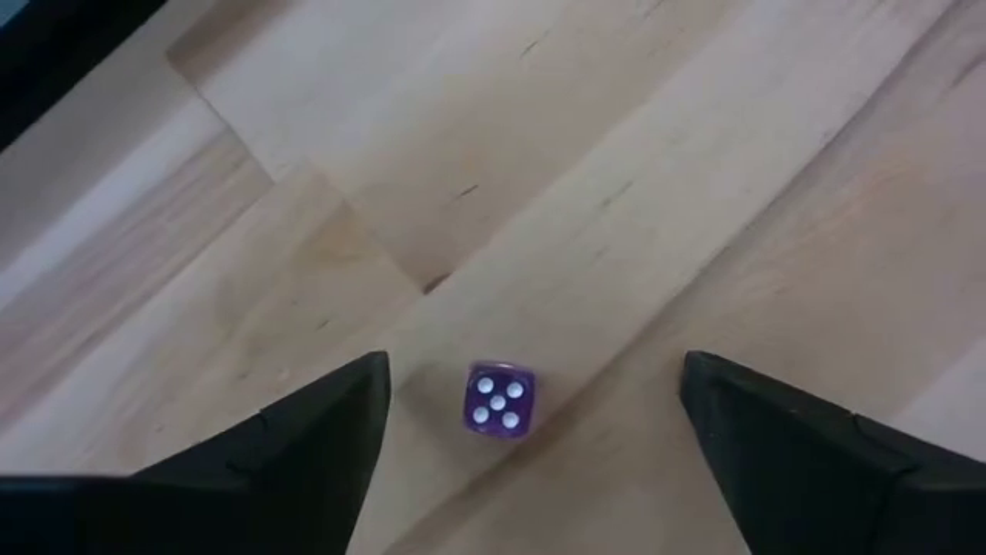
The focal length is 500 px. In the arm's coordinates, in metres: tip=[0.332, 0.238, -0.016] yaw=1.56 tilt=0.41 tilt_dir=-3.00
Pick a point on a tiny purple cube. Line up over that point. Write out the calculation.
Tiny purple cube: pixel (498, 410)
Going straight down, the gripper lands at: (543, 369)
Offset right in the image ≈ -0.009 m
Offset up in the image ≈ -0.007 m
Image right, in the arm's axes = (cos(yaw), sin(yaw)) = (cos(1.56), sin(1.56)) = (0.011, 1.000)
Image up, in the arm's axes = (-sin(yaw), cos(yaw)) = (-1.000, 0.011)
Move = offset right × image right + offset up × image up = -0.009 × (0.011, 1.000) + (-0.007) × (-1.000, 0.011) = (0.007, -0.009) m
Target = tip + move = (0.332, 0.238) + (0.007, -0.009) = (0.339, 0.229) m
Distance to move = √(0.007² + (-0.009)²) = 0.011 m
Lined up before the move (within 0.02 m)? 0.011 < 0.02, so yes
